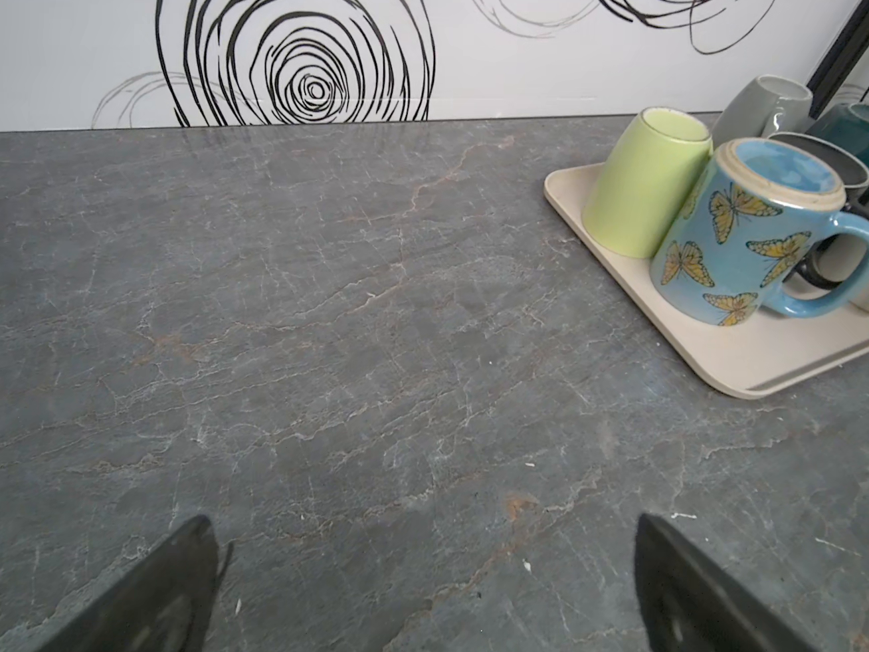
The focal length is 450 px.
<question>Would the tray at (x=753, y=358) mostly fit inside a crop of the image's left half?</question>
<answer>no</answer>
<question>Is the statement 'the matte lime-green mug is to the right of the gripper, as the camera sees it' true or false?</question>
<answer>true</answer>
<question>Would an arrow drawn from the gripper pointing away from the matte lime-green mug aim to the right or left?</question>
<answer>left</answer>
<question>Which vertical edge of the frame is the closest one to the tray at (x=753, y=358), left or right?</question>
<answer>right</answer>
